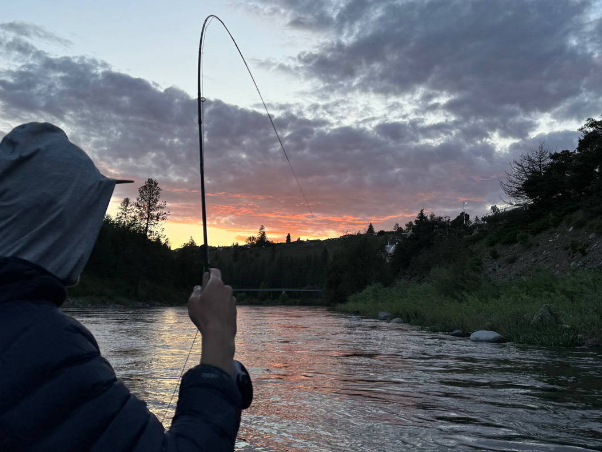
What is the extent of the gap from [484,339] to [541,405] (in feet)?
24.9

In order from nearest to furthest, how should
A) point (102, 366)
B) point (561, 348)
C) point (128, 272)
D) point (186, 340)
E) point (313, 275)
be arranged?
point (102, 366)
point (561, 348)
point (186, 340)
point (313, 275)
point (128, 272)

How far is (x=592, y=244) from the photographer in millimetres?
22565

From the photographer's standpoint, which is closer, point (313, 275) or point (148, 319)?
point (313, 275)

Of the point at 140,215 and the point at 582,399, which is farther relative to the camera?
the point at 140,215

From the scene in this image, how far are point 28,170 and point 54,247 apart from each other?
18 cm

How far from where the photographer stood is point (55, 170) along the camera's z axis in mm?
1179

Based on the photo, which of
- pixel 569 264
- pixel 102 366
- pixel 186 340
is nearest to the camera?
pixel 102 366

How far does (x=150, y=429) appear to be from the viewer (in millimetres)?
1064

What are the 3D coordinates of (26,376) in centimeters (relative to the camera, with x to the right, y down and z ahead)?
(-53, 29, 99)

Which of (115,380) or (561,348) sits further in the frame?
(561,348)

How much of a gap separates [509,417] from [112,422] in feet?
16.5

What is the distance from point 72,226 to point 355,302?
39.2 metres

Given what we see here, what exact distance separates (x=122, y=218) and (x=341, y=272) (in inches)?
1419

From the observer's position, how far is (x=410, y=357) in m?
10.1

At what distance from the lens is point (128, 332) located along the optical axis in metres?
16.6

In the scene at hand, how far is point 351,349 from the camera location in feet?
38.1

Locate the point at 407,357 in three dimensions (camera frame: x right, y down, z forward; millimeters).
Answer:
(2083, 2567, 9988)

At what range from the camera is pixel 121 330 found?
1746 cm

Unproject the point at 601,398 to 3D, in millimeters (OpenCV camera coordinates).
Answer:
(3481, 2000, 5928)

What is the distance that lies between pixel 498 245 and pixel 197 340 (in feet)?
82.2

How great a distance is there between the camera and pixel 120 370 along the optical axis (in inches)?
328

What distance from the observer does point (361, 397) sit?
6.34m
